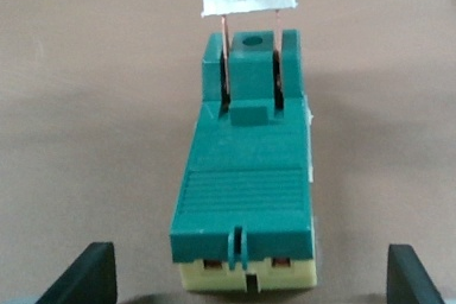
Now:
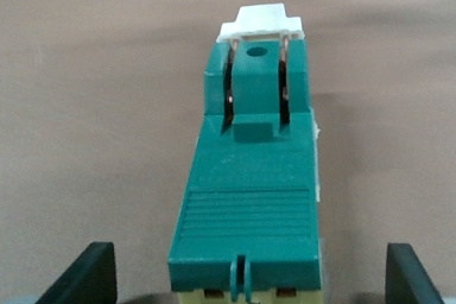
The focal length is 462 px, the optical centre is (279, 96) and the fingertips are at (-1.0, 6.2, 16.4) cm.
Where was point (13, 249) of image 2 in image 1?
[14, 246]
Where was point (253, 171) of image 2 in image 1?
[249, 152]
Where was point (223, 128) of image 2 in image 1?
[221, 113]
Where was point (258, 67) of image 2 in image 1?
[253, 55]
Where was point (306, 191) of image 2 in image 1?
[300, 170]
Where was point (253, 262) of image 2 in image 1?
[249, 233]
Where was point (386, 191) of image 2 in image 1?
[377, 173]
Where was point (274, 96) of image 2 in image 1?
[269, 83]
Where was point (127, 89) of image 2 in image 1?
[127, 80]
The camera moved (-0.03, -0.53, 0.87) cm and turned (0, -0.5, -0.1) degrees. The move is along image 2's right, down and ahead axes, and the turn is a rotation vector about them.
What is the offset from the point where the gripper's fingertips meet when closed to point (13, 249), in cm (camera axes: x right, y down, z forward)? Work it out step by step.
In image 1: (14, 246)
Lens distortion: small
With the camera's turn undone = (14, 246) rotated by (0, 0.5, 0.1) degrees = (19, 245)
Parallax in x = 19 - 13 = 6 px, too small to triangulate
Depth ≈ 17.0 cm
Right of the camera = (x - centre x) * depth / focal length = (13 - 279) * 17.0 / 462 = -9.8 cm
Down from the camera = (y - centre y) * depth / focal length = (249 - 96) * 17.0 / 462 = 5.6 cm
From the fingertips = (right, down, depth) - fingertips = (-9.8, 5.6, 17.0) - (-1.0, 6.2, 16.4) = (-8.8, -0.6, 0.6) cm
Between the fingers? no
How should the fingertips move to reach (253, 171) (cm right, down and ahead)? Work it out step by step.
In image 1: (249, 152)
Lens distortion: small
With the camera's turn undone = (249, 152) rotated by (0, 0.5, 0.1) degrees = (253, 152)
Parallax in y = 152 - 171 = -19 px
Pixels from centre = 152 - 96 = 56 px
Depth = (focal length * move down - pixels from centre * move ahead) / parallax = (462 * (-0.53) - 56 * 0.87) / (-19) = (-244.86 - 48.72) / (-19) = -293.58 / (-19) = 15.5 cm
Right of the camera = (x - centre x) * depth / focal length = (253 - 279) * 15.5 / 462 = -0.9 cm
Down from the camera = (y - centre y) * depth / focal length = (171 - 96) * 15.5 / 462 = 2.5 cm
From the fingertips = (right, down, depth) - fingertips = (-0.9, 2.5, 15.5) - (-1.0, 6.2, 16.4) = (0.1, -3.7, -0.9) cm
Between the fingers? no
